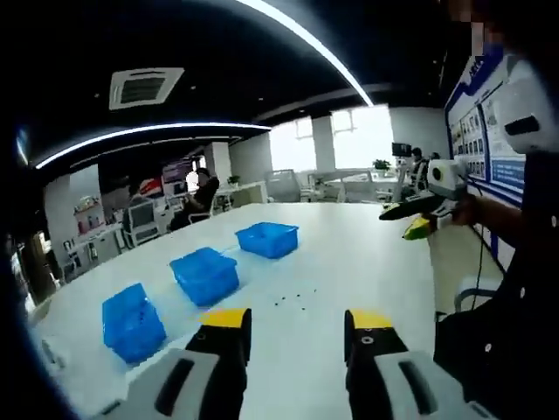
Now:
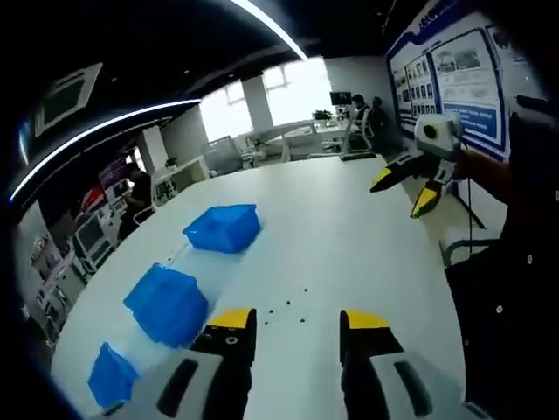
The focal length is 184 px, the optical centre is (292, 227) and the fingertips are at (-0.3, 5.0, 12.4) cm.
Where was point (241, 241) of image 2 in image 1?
[280, 251]
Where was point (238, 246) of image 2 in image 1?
[277, 254]
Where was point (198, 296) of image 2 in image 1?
[233, 275]
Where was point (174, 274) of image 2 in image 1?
[218, 256]
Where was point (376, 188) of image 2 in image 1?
[385, 217]
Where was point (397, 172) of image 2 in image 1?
[406, 208]
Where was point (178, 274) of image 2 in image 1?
[222, 257]
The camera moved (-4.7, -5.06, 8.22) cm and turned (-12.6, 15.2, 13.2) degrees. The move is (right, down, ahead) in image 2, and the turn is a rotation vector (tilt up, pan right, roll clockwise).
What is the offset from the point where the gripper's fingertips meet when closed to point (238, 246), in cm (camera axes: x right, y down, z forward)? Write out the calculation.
Same point in image 1: (277, 254)
Lens distortion: small
Without the rotation = (277, 254) rotated by (12.6, -15.2, -13.2) degrees = (229, 222)
Parallax in y = 222 - 246 = -24 px
Pixels from centre = 222 - 227 = -5 px
Depth = (focal length * move down - pixels from centre * move ahead) / parallax = (184 * (-5.06) - (-5) * 8.22) / (-24) = (-931.04 - (-41.1)) / (-24) = -889.94 / (-24) = 37.1 cm
Right of the camera ≈ -11.2 cm
Down from the camera ≈ 3.9 cm
From the fingertips = (right, down, depth) - fingertips = (-11.2, 3.9, 37.1) - (-0.3, 5.0, 12.4) = (-10.9, -1.1, 24.7) cm
If I closed now, would that point be between the fingertips? no
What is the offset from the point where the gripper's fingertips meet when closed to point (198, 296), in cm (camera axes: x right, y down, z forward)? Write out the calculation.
Same point in image 1: (233, 275)
Lens distortion: too large to triangulate
Depth ≈ 24.6 cm
Right of the camera ≈ -14.7 cm
Down from the camera ≈ 10.7 cm
From the fingertips = (right, down, depth) - fingertips = (-14.7, 10.7, 24.6) - (-0.3, 5.0, 12.4) = (-14.4, 5.7, 12.2) cm
If I closed now, would that point be between the fingertips? no
